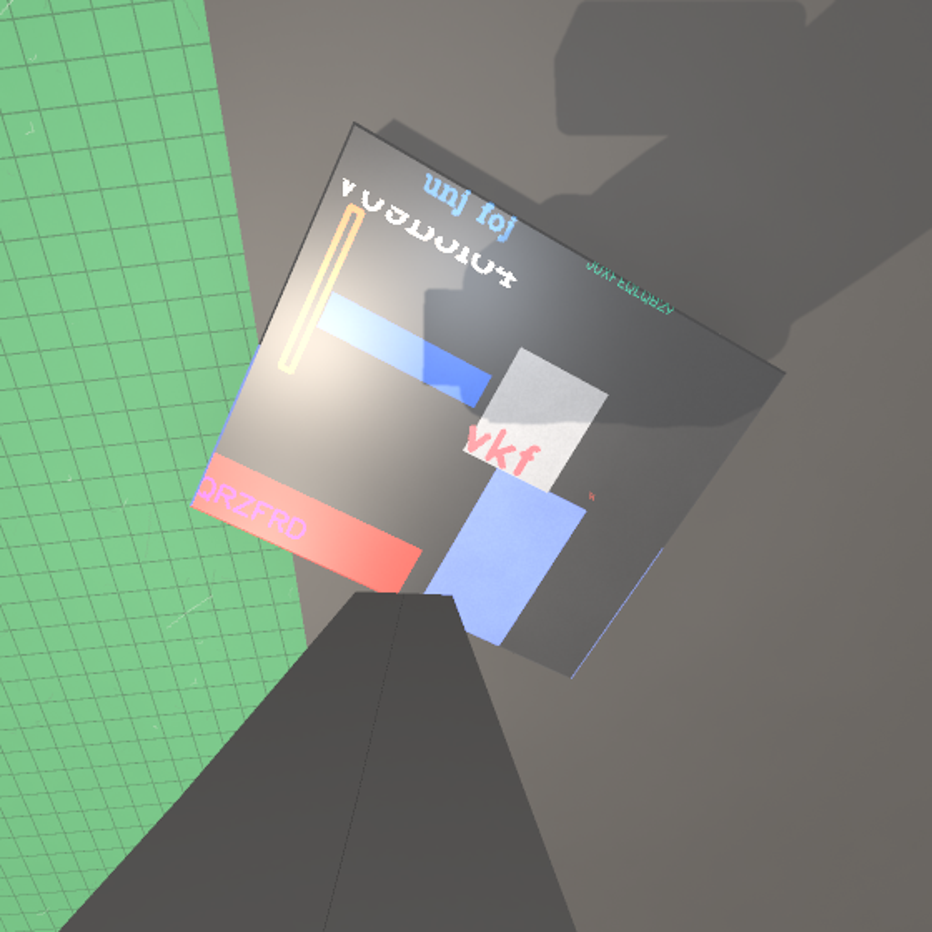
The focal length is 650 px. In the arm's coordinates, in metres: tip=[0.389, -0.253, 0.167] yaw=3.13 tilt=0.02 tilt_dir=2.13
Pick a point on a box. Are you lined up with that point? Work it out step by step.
Box: at (475, 411)
Spot straight below the gripper: (430, 444)
Gap right in the picture ~ 0.013 m
Gap up in the picture ~ 0.010 m
Picture right, in the arm's axes = (cos(yaw), sin(yaw)) = (cos(3.13), sin(3.13)) = (-1.000, 0.012)
Picture up, in the arm's axes = (-sin(yaw), cos(yaw)) = (-0.012, -1.000)
Move = gap right * picture right + gap up * picture up = 0.013 * (-1.000, 0.012) + 0.010 * (-0.012, -1.000) = (-0.013, -0.010) m
Target = tip + move = (0.389, -0.253) + (-0.013, -0.010) = (0.376, -0.263) m
Length of the move = sqrt((-0.013)**2 + (-0.010)**2) = 0.016 m
Lined up (within 0.02 m)? 0.016 < 0.02, so yes
